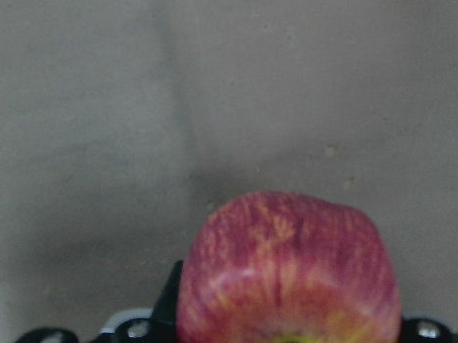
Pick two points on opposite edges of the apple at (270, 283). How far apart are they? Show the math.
Actual span ≈ 5.2 cm
Edge pixels: (180, 283), (395, 283)
Apparent span = 395 - 180 = 215 px
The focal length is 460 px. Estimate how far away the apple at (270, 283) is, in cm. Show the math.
Distance from the camera = focal length × actual span / apparent span = 460 × 5.2 / 215 = 11.1 cm
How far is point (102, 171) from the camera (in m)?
0.17
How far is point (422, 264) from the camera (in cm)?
16.7
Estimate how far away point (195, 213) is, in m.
0.17
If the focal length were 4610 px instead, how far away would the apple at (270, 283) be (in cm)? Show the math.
Distance from the camera = focal length × actual span / apparent span = 4610 × 5.2 / 215 = 111.5 cm
